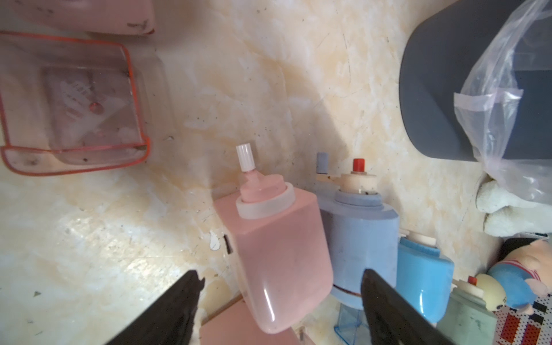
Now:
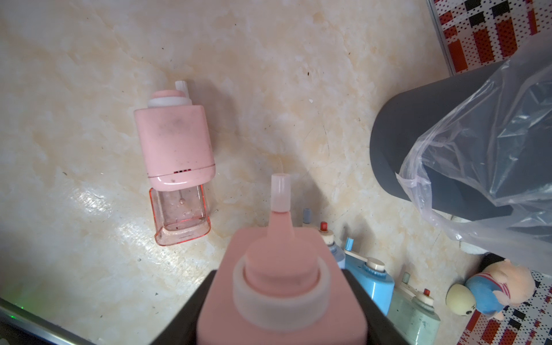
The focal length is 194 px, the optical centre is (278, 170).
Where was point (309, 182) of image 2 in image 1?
[323, 116]
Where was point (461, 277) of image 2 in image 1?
[483, 266]
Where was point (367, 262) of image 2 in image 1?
[410, 235]
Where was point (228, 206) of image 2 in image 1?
[194, 133]
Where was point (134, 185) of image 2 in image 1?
out of view
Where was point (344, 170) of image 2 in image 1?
[369, 108]
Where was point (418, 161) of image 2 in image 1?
[506, 58]
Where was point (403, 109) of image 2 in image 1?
[453, 17]
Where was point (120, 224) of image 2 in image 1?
out of view
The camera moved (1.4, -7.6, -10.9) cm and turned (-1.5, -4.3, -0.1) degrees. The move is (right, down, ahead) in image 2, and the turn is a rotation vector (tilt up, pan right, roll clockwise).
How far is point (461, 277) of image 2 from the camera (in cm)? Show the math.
In image 1: (483, 266)
Lens distortion: small, but non-square pixels can throw off triangulation
Depth ≈ 53.4 cm
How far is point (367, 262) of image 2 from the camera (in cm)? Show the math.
In image 1: (410, 235)
Lens distortion: small, but non-square pixels can throw off triangulation
Depth ≈ 30.3 cm
